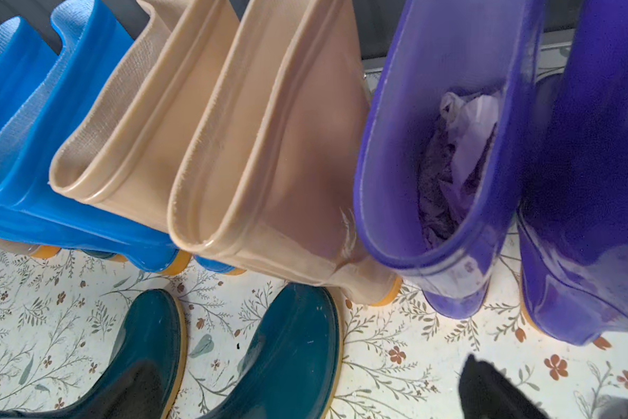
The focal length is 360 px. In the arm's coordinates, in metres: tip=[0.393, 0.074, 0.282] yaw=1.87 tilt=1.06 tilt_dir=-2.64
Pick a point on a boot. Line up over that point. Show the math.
Boot: pixel (117, 161)
Spot straight below the gripper: (417, 408)
Gap right in the image ~ -0.110 m
Gap up in the image ~ 0.094 m
Image right, in the arm's axes = (cos(yaw), sin(yaw)) = (cos(1.87), sin(1.87)) = (-0.295, 0.956)
Image up, in the arm's axes = (-sin(yaw), cos(yaw)) = (-0.956, -0.295)
Move = gap right * image right + gap up * image up = -0.110 * (-0.295, 0.956) + 0.094 * (-0.956, -0.295) = (-0.057, -0.133) m
Goal = tip + move = (0.393, 0.074) + (-0.057, -0.133) = (0.336, -0.059) m
Distance to move = sqrt((-0.057)**2 + (-0.133)**2) = 0.145 m
Lined up before moving (within 0.02 m)? 0.145 >= 0.02, so no
